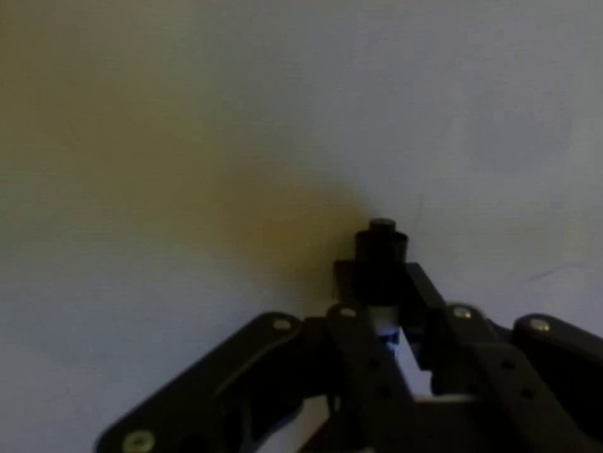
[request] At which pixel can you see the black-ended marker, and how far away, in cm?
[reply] column 381, row 261, 15.1 centimeters
